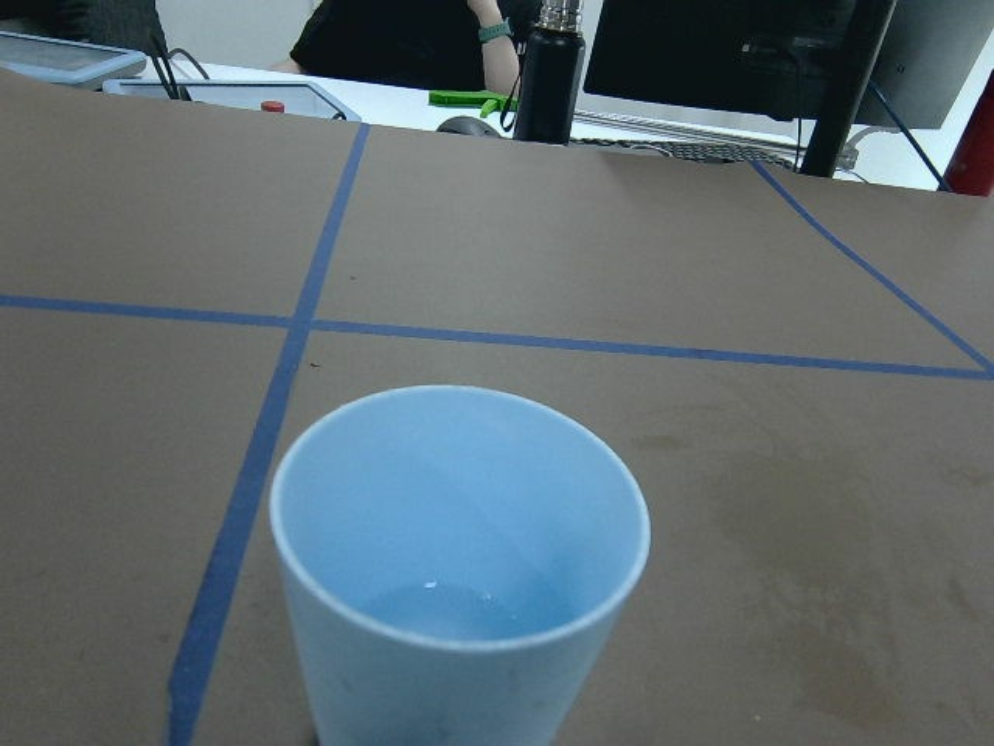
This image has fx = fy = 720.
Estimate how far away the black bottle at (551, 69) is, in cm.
80.8
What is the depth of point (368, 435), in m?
0.171
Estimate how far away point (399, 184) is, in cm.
56.3
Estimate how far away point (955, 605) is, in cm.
26.0
